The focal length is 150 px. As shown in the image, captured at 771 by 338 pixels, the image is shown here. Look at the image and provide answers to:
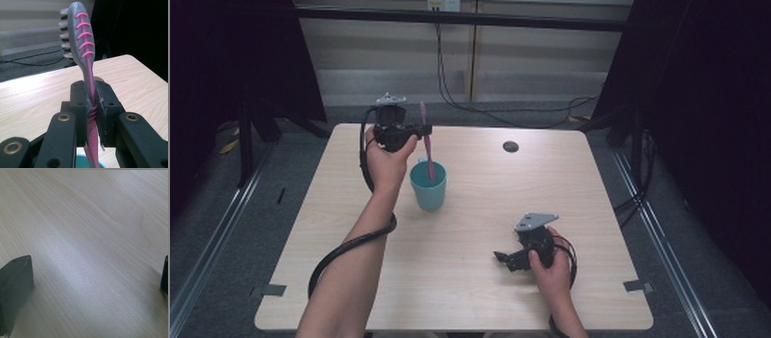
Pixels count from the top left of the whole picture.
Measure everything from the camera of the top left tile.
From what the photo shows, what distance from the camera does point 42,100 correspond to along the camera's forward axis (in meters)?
0.348

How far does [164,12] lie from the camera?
1049 millimetres

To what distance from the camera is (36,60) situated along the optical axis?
1505 mm

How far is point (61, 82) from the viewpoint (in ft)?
1.338

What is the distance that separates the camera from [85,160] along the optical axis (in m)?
0.188

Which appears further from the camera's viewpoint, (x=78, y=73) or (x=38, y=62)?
(x=38, y=62)

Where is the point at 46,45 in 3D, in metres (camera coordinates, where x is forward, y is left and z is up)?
(1.749, 0.440, 0.453)

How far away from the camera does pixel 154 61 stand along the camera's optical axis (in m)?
1.169

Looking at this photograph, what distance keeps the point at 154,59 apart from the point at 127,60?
689 mm

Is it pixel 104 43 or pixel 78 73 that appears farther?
pixel 104 43

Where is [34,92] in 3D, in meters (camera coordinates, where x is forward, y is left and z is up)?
(0.360, 0.120, -0.019)

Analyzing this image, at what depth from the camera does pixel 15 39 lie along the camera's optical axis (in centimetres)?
160.7

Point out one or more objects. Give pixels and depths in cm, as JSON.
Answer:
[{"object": "toothbrush", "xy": [82, 38], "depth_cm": 9.0}]

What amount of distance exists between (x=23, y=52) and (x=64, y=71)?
1.280m

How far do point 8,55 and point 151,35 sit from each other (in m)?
1.276

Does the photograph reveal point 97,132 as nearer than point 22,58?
Yes

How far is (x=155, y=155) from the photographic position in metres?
0.052

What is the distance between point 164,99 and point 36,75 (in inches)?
15.11
